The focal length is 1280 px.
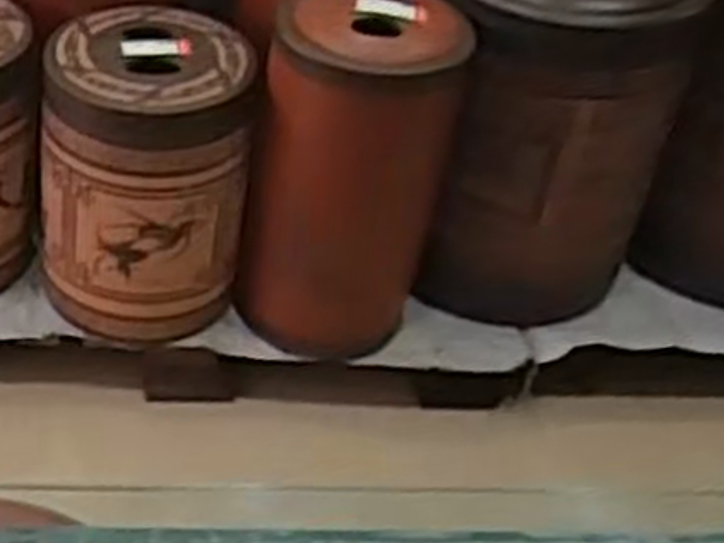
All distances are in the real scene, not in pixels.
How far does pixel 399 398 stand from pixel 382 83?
1.697 feet

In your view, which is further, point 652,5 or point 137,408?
point 137,408

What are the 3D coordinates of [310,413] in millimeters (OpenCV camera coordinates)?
(-82, 217, 2004)

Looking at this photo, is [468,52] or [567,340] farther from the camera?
[567,340]

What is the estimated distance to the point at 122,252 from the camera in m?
1.759

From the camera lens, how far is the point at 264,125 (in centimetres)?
176.1

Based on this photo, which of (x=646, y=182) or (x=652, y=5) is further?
(x=646, y=182)

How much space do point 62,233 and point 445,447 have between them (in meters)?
0.685

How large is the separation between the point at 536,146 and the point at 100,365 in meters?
0.703

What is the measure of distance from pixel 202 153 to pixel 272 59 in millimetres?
160

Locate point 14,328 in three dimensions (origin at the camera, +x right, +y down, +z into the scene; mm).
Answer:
(-511, 85, 1856)

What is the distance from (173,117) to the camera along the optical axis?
164.4 centimetres

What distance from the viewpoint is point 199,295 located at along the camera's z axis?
6.031 ft

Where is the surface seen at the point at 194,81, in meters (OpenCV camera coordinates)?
(-0.217, -0.248, 1.669)

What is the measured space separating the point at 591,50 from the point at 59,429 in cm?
92.6

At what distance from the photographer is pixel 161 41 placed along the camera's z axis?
1.718 metres

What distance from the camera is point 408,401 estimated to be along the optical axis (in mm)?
2005

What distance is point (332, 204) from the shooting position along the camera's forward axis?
184.2 cm

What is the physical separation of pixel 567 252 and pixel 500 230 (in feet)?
0.361

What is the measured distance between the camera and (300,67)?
1730 mm

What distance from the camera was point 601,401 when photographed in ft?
6.676
